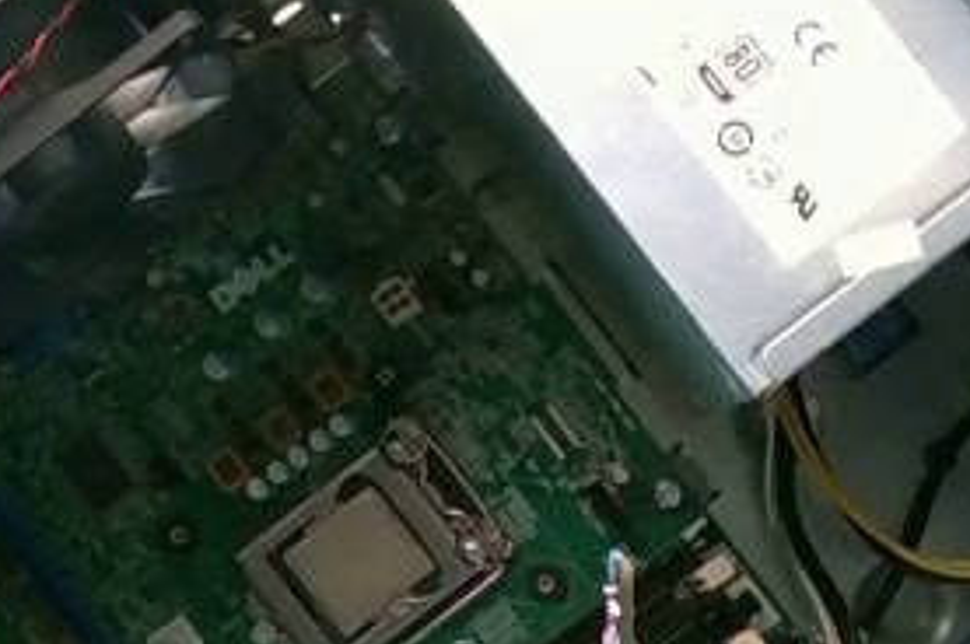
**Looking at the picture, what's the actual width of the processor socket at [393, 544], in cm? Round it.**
7 centimeters

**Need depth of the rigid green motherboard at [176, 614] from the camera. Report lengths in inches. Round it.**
16 inches

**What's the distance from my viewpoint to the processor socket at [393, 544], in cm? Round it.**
39 centimeters

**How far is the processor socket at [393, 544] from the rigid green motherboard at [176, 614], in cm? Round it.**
7 centimeters

